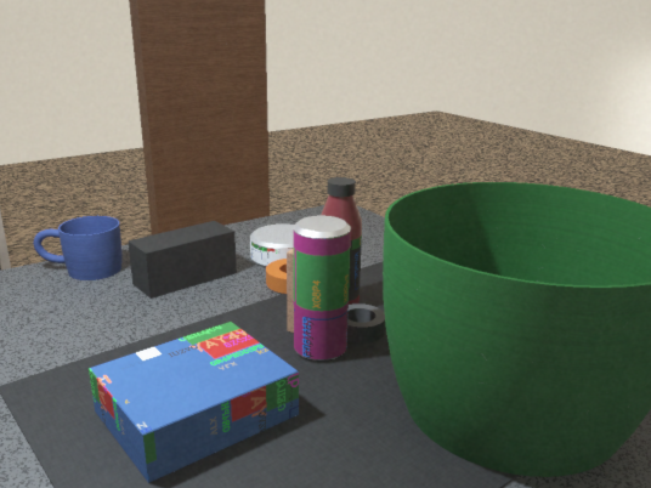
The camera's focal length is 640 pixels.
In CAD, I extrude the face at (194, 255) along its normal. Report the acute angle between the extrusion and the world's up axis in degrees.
90

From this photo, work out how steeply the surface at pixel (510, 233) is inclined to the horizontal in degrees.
87

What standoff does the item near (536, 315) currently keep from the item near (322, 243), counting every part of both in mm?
45

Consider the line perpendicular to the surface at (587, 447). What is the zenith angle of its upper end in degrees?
74

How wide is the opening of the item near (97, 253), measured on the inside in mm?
70

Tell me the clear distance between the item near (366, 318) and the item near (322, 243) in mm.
5

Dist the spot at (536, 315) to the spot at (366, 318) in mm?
301

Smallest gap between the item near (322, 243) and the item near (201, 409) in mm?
55

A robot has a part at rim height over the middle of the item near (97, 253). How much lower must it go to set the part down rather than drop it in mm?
53

